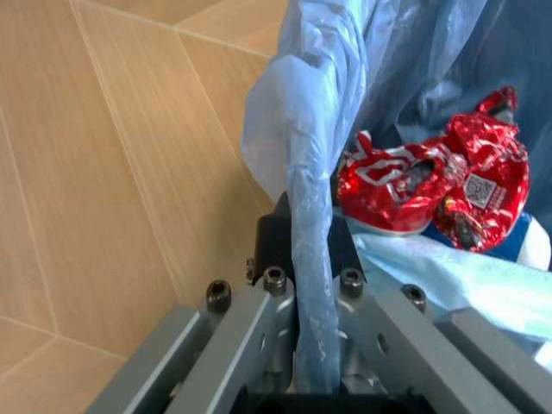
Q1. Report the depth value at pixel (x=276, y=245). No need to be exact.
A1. Roughly 5 inches from the viewpoint.

